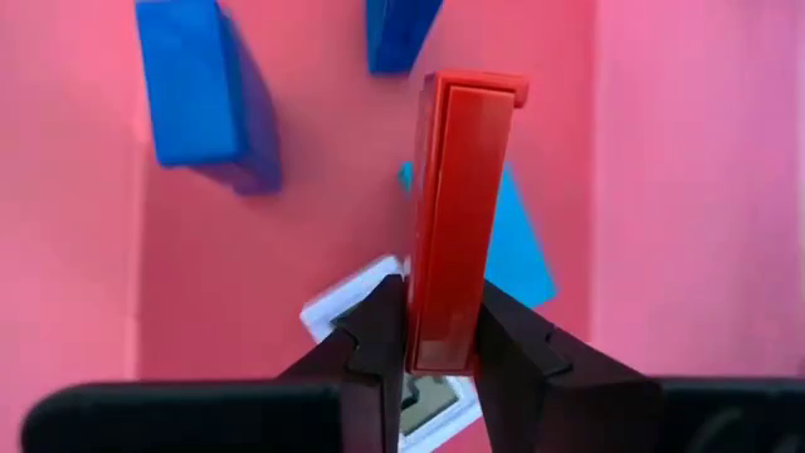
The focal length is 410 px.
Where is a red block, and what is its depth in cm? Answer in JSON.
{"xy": [459, 215], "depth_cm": 7.7}
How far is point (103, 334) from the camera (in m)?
0.136
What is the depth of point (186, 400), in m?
0.035
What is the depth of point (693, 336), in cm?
16.6
